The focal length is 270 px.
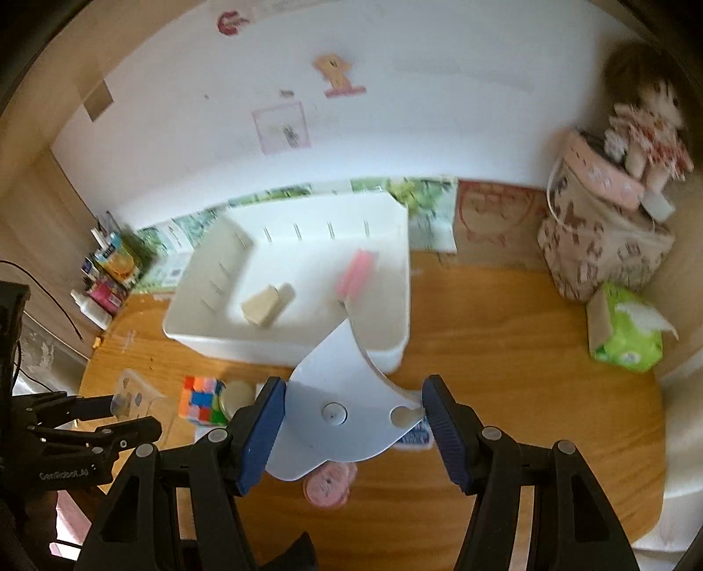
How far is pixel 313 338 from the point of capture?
1.145ft

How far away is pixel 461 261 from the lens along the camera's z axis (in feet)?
1.245

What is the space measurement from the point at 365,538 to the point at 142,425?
0.241m

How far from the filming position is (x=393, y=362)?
27.2 cm

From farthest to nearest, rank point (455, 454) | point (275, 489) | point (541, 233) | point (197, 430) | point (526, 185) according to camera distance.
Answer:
point (541, 233) → point (526, 185) → point (197, 430) → point (275, 489) → point (455, 454)

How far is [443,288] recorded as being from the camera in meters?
0.363

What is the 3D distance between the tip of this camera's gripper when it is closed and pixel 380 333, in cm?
21.1

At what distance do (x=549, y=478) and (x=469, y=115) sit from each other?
36.4 centimetres

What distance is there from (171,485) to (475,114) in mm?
408

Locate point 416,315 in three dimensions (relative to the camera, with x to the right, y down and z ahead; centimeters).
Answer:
(7.8, 0.7, 34.7)

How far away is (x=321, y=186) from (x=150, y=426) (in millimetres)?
368

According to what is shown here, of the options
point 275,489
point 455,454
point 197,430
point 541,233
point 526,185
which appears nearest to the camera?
point 455,454

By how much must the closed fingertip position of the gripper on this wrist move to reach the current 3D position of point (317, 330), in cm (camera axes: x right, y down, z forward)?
(-5.1, -1.0, 22.5)

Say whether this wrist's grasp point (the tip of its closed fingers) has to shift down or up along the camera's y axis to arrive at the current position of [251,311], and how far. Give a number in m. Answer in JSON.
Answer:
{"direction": "up", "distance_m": 0.035}

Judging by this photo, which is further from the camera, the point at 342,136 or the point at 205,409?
the point at 342,136

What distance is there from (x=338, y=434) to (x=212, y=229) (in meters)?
0.406

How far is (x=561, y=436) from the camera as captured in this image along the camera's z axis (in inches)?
9.05

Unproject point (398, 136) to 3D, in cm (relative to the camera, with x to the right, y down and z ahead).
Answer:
(5.4, -22.4, 29.6)

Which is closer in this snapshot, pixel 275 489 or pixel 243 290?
pixel 275 489

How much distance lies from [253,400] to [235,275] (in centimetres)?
23.2

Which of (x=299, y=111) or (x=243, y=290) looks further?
(x=243, y=290)

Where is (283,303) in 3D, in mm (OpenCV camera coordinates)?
(-106, -11, 386)

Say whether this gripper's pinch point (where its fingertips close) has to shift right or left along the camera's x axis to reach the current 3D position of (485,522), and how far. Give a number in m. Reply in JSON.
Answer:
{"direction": "right", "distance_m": 0.026}

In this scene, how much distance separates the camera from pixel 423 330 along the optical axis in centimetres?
33.4

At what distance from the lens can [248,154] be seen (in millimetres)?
326

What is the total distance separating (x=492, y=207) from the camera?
0.368 meters

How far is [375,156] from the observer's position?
12.80 inches
